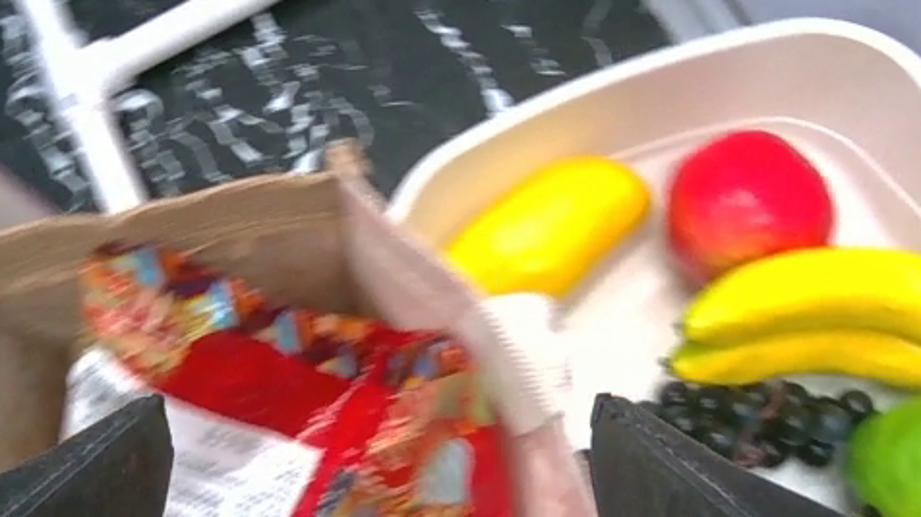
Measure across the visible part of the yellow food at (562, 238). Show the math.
Real span: about 5.7 cm
Edge pixels: (515, 189), (591, 268)
Apparent span = sqrt((591 - 515)^2 + (268 - 189)^2) = 110 px
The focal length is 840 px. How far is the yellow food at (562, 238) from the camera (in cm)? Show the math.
Distance from the camera = focal length * real span / apparent span = 840 * 5.7 / 110 = 43.5 cm
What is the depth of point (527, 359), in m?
0.227
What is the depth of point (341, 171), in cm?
24.0
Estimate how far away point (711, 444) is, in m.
0.393
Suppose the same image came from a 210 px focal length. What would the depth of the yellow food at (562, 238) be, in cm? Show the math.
Distance from the camera = focal length * real span / apparent span = 210 * 5.7 / 110 = 10.9 cm
